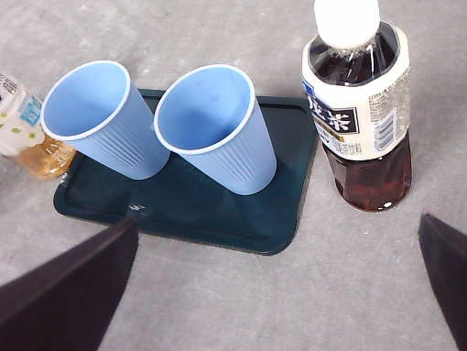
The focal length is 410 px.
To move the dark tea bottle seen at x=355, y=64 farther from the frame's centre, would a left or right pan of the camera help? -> Left
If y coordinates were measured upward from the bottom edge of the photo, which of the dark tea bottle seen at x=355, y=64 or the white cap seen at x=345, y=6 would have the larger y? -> The white cap
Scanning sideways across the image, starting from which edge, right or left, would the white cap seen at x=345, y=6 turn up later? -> Left
